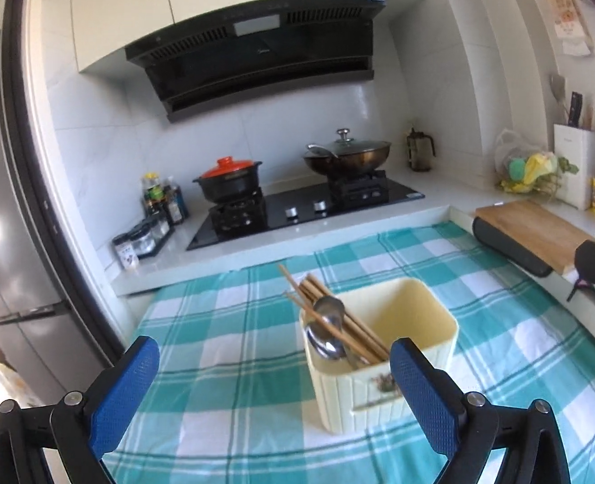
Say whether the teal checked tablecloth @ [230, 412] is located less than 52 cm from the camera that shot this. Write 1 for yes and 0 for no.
1
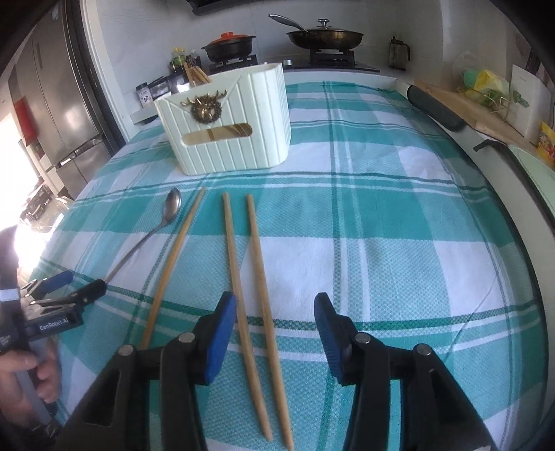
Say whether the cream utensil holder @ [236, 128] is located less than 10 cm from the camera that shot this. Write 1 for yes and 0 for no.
0
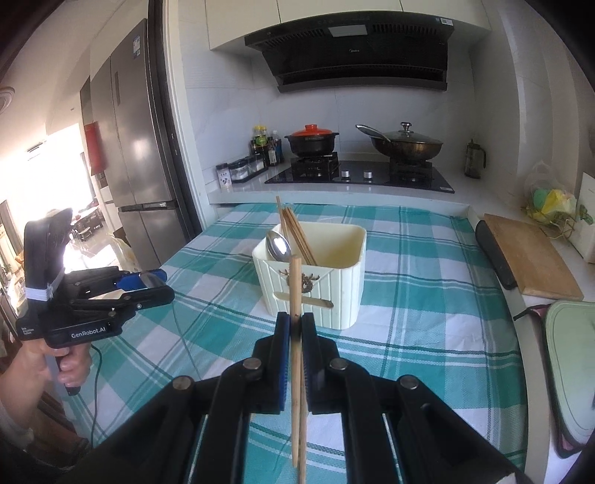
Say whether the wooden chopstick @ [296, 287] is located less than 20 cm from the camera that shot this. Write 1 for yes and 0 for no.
1
